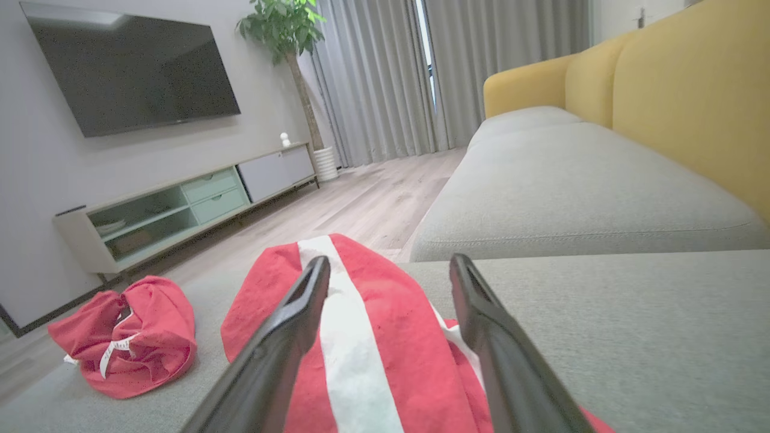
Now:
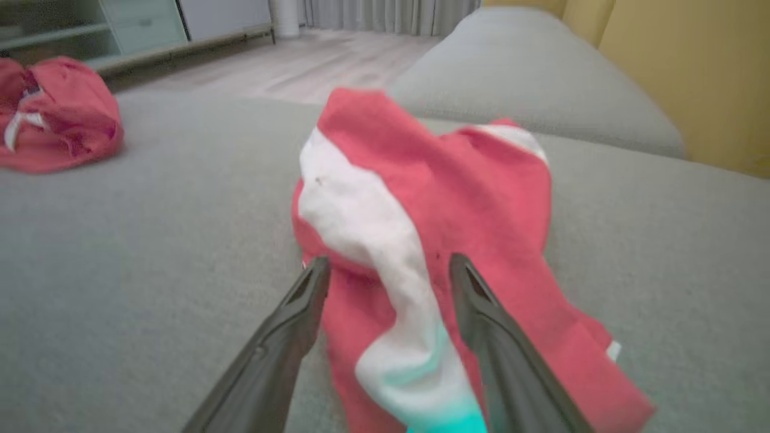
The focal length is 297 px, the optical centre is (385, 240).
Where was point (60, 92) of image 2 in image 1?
[146, 312]
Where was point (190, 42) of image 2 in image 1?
[252, 204]
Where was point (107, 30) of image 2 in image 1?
[187, 209]
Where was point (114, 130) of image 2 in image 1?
[189, 348]
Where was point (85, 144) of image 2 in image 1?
[164, 365]
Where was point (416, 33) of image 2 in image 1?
[435, 151]
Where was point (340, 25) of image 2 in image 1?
[370, 160]
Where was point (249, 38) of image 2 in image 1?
[298, 188]
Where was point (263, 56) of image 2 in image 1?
[310, 200]
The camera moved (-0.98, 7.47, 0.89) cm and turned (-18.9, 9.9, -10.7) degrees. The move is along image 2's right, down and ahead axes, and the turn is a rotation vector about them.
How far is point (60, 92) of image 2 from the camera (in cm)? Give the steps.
In image 1: (146, 312)
Lens distortion: too large to triangulate
Depth ≈ 29.3 cm
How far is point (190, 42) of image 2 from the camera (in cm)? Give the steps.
In image 1: (252, 204)
Lens distortion: small
With the camera's turn undone = (252, 204) rotated by (18.9, -9.9, 10.7) degrees = (184, 49)
Parallax in y = 49 - 42 = 7 px, too small to triangulate
Depth ≈ 186.5 cm
